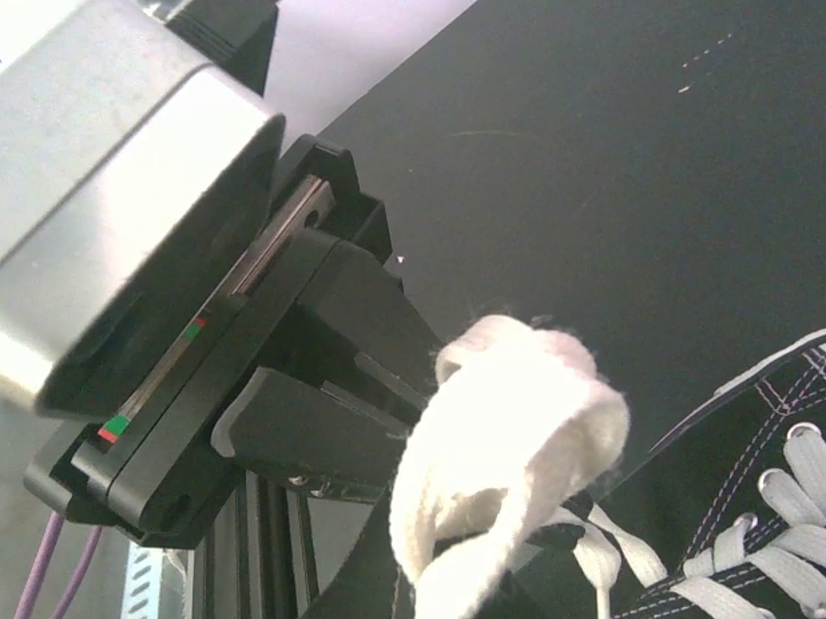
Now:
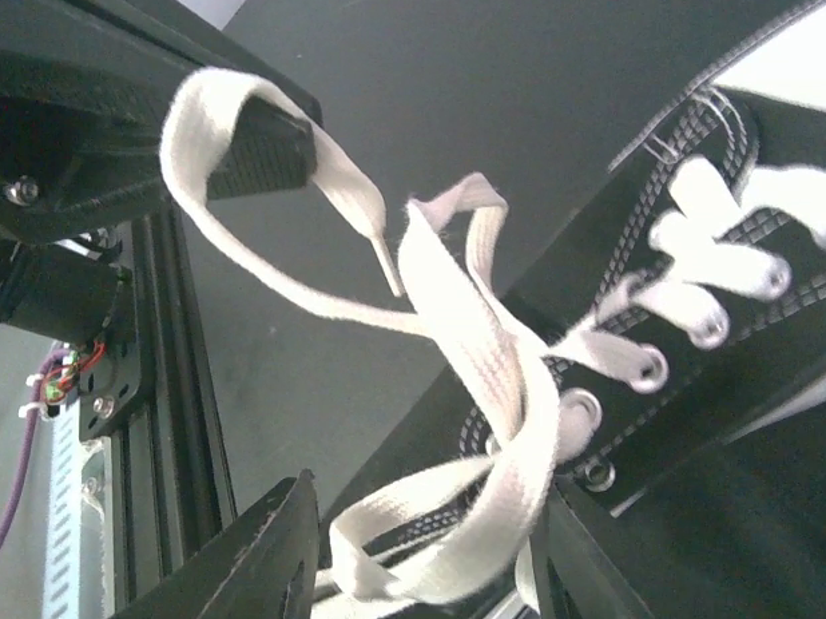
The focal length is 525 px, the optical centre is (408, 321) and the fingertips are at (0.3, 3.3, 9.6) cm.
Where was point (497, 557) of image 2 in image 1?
out of view
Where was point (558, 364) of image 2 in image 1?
[678, 601]
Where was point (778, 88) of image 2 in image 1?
out of view
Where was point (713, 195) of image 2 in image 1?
out of view
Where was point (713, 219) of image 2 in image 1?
out of view
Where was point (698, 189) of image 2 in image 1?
[812, 460]
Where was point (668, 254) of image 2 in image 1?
[782, 518]
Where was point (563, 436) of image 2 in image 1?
out of view
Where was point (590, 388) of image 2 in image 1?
out of view
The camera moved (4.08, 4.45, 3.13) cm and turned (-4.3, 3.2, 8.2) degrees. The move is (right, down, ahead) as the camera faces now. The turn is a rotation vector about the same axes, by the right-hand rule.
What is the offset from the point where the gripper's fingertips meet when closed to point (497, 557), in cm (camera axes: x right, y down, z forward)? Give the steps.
Match in image 1: out of view, so can't triangulate
Depth by eye ~ 8.9 cm
Right of the camera = (x - centre x) * depth / focal length = (497 - 408) * 8.9 / 525 = 1.5 cm
Down from the camera = (y - centre y) * depth / focal length = (557 - 321) * 8.9 / 525 = 4.0 cm
From the fingertips = (right, down, depth) - fingertips = (1.5, 4.0, 8.9) - (0.3, 3.3, 9.6) = (1.2, 0.7, -0.7) cm
Between the fingers? yes
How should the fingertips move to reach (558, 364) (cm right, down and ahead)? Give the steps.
Match in image 1: (678, 601)
Lens distortion: small
With the camera's turn undone = (678, 601) rotated by (4.3, -3.2, -8.2) degrees = (666, 509)
Parallax in y = 509 - 364 = 145 px
Pixels from centre = 509 - 321 = 188 px
Depth = (focal length * move down - pixels from centre * move ahead) / parallax = (525 * 4.45 - 188 * 3.13) / 145 = (2336.25 - 588.44) / 145 = 1747.81 / 145 = 12.1 cm
Right of the camera = (x - centre x) * depth / focal length = (558 - 408) * 12.1 / 525 = 3.5 cm
Down from the camera = (y - centre y) * depth / focal length = (364 - 321) * 12.1 / 525 = 1.0 cm
From the fingertips = (right, down, depth) - fingertips = (3.5, 1.0, 12.1) - (0.3, 3.3, 9.6) = (3.2, -2.3, 2.5) cm
Between the fingers? no
